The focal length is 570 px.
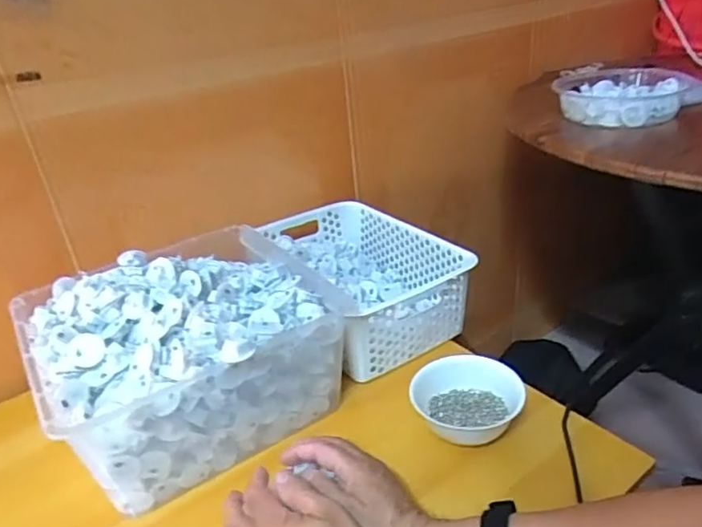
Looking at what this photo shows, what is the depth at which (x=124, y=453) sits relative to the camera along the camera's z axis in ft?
1.659

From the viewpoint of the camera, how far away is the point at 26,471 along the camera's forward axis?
0.616 meters

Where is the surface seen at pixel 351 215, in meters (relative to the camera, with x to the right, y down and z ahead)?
(0.001, -0.073, 0.871)

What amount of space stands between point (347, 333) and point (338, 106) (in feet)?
1.401

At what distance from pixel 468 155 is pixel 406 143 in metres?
0.141

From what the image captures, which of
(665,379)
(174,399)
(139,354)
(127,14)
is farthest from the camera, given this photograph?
(665,379)

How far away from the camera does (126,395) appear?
541 millimetres

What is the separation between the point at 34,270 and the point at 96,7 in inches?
12.75

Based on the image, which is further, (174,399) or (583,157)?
(583,157)

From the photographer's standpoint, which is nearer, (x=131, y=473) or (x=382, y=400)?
(x=131, y=473)

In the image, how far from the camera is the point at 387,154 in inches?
40.52

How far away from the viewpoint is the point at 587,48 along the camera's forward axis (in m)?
1.103

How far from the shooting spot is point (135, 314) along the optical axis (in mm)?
598

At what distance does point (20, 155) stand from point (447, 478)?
0.580m

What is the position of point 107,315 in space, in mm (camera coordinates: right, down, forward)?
(-252, 54, 601)

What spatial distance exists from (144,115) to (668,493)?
2.294 feet

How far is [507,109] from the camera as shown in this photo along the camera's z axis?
103.9 centimetres

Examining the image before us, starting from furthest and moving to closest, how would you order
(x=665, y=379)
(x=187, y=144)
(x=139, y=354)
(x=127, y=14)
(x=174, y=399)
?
(x=665, y=379) > (x=187, y=144) > (x=127, y=14) > (x=139, y=354) > (x=174, y=399)

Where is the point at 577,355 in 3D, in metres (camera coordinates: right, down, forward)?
(0.548, 0.223, 1.349)

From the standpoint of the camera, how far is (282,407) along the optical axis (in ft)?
1.941

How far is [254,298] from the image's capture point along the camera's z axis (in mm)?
645

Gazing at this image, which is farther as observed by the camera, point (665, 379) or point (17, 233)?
point (665, 379)

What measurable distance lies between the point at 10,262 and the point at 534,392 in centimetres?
63.9
